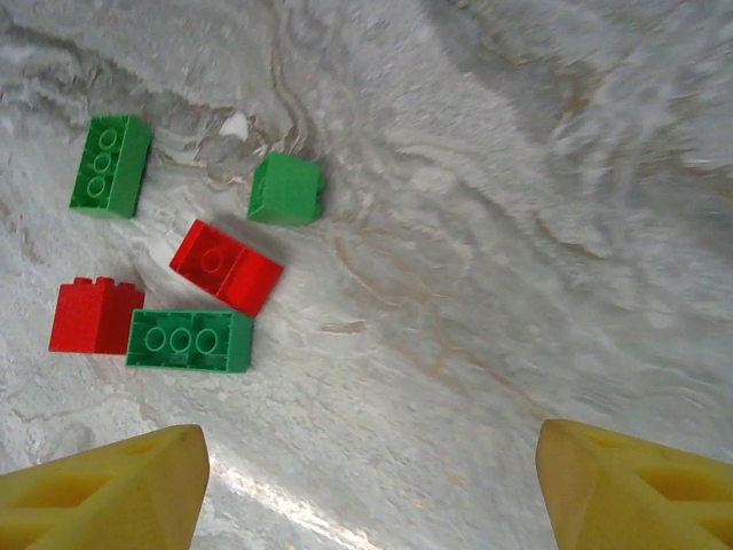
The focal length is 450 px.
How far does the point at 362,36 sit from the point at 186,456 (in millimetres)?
264

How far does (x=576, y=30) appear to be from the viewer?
23.8 centimetres

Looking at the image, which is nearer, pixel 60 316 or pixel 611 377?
pixel 611 377

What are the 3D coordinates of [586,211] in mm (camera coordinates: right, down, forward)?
(107, -31, 218)

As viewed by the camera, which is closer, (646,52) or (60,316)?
(646,52)

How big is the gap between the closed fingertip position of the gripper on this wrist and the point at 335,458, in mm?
144

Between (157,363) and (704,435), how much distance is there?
0.863 feet

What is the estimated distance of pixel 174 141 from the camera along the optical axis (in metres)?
0.294

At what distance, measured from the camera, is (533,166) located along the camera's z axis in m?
0.229

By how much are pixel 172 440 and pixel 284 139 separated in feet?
0.730

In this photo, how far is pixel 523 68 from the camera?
0.792 ft

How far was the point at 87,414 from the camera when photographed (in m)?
0.268

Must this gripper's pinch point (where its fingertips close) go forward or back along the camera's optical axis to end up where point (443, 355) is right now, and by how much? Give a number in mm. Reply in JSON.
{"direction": "forward", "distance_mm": 128}

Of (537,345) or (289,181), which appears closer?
(537,345)

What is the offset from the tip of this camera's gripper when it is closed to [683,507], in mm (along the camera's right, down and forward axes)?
(41, -5, -34)

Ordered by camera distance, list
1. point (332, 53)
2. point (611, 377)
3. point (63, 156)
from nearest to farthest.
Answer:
point (611, 377) < point (332, 53) < point (63, 156)

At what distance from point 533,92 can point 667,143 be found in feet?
0.230

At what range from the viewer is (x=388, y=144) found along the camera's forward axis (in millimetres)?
253

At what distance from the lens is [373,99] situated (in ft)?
0.859

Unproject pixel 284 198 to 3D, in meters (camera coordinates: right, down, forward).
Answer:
(-0.044, -0.040, 0.235)

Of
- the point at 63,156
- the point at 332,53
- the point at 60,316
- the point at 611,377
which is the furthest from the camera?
the point at 63,156

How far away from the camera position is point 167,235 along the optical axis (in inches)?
11.01

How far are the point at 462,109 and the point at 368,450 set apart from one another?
7.37 inches

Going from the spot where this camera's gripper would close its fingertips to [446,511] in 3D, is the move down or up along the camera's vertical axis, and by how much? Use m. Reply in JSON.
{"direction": "down", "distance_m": 0.074}

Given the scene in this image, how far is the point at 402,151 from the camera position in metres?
0.250

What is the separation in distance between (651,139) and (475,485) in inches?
7.33

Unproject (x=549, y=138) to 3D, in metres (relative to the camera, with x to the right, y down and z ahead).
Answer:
(0.094, -0.071, 0.230)
